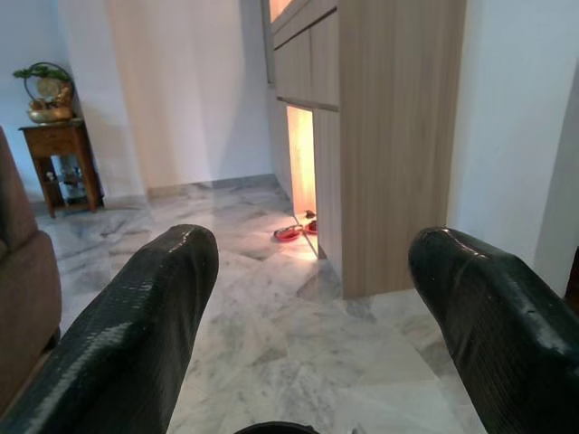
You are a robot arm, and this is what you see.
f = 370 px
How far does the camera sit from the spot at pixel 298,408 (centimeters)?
Somewhere near 102.5 centimeters.

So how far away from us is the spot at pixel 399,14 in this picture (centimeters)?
Roughly 114.9 centimeters.

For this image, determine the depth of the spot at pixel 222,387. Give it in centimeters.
About 110.9 centimeters from the camera.

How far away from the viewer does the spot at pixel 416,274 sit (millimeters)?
The camera is 102 millimeters from the spot at pixel 416,274.

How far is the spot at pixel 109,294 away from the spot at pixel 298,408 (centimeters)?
Around 109.5 centimeters.

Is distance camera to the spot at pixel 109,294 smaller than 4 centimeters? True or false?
false

